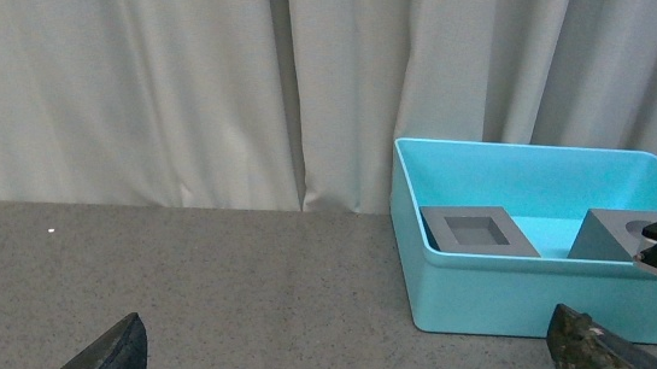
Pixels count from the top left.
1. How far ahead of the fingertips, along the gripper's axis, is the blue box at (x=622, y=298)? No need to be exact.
Roughly 10 inches.
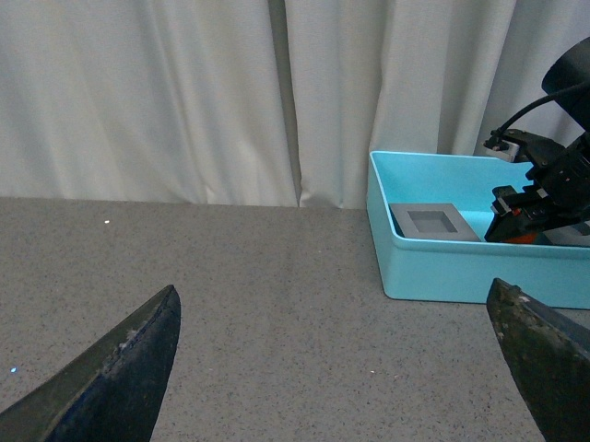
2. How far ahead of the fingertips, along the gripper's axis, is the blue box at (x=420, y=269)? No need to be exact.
Roughly 11 inches.
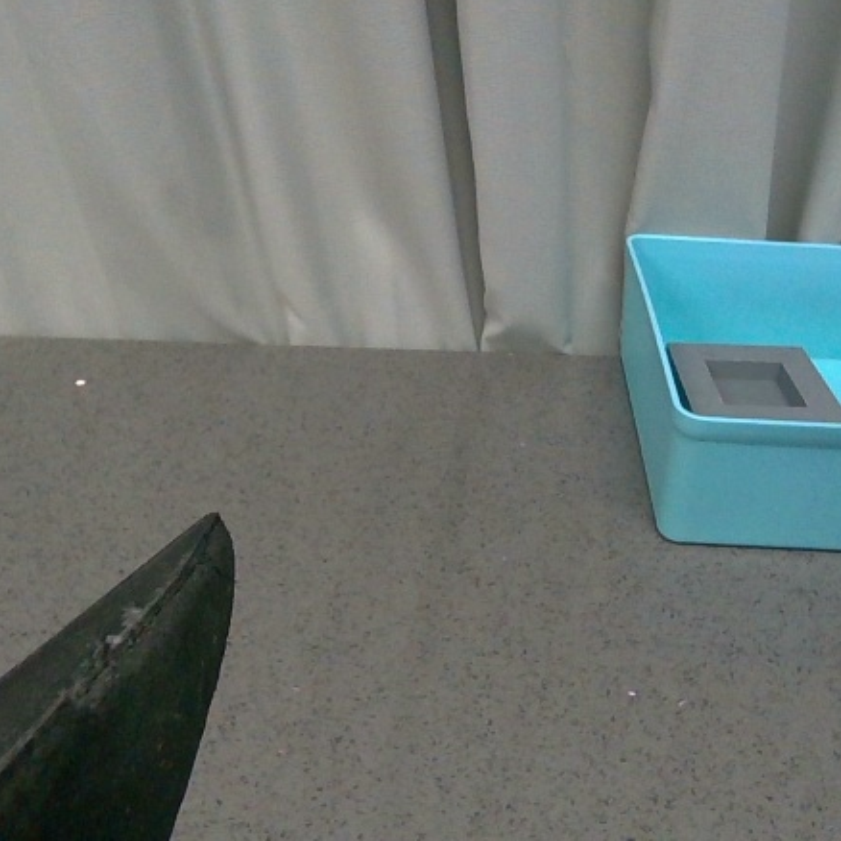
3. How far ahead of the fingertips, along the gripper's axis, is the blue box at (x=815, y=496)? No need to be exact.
Roughly 11 inches.
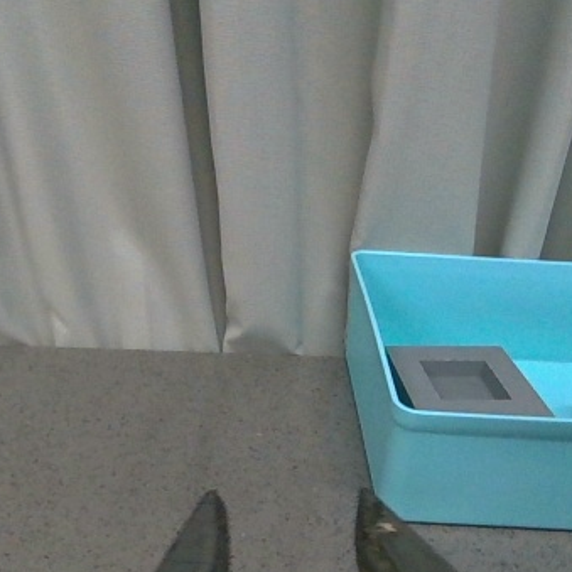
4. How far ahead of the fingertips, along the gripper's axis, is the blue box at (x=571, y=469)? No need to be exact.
Roughly 10 inches.
